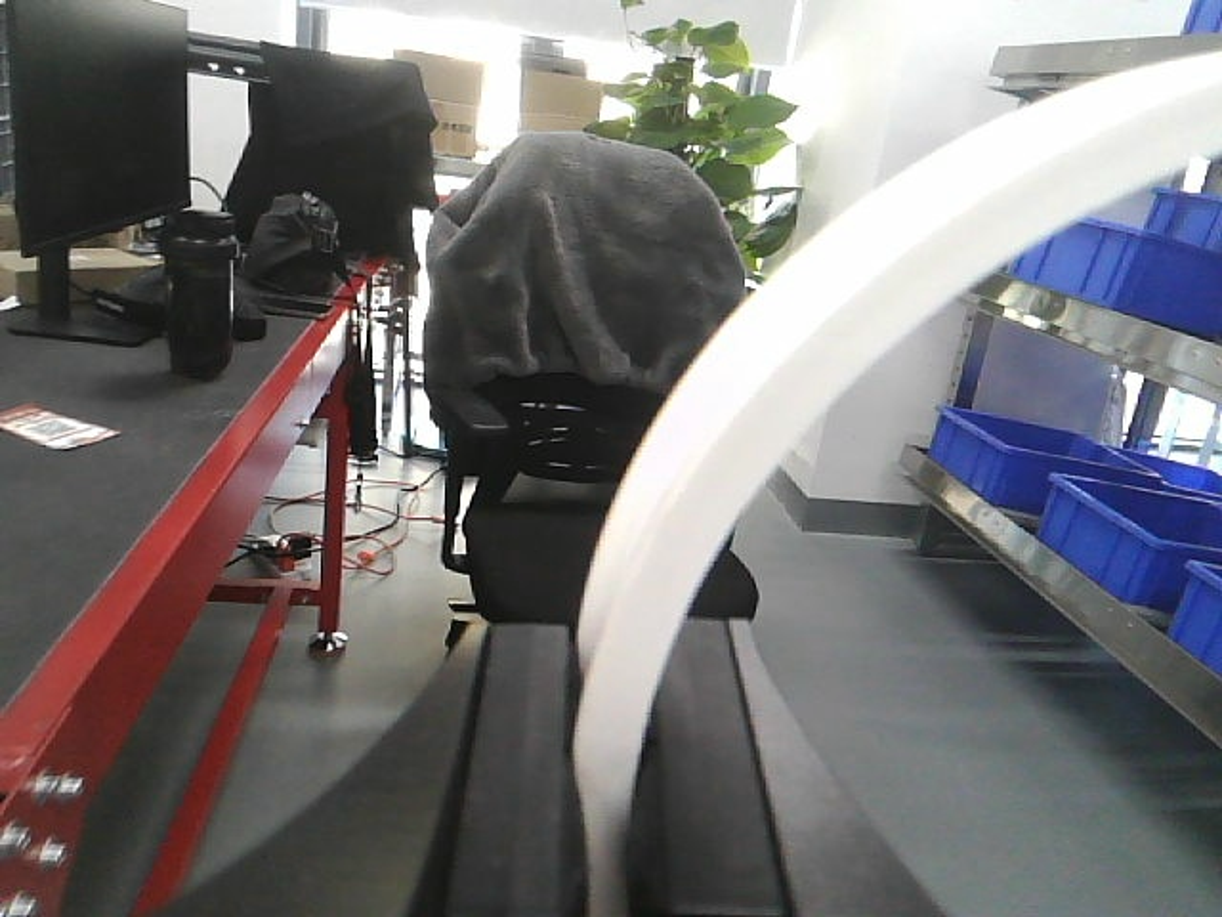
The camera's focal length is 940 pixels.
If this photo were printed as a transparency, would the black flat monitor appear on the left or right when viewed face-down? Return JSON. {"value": "right"}
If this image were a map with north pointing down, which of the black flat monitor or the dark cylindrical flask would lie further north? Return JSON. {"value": "the dark cylindrical flask"}
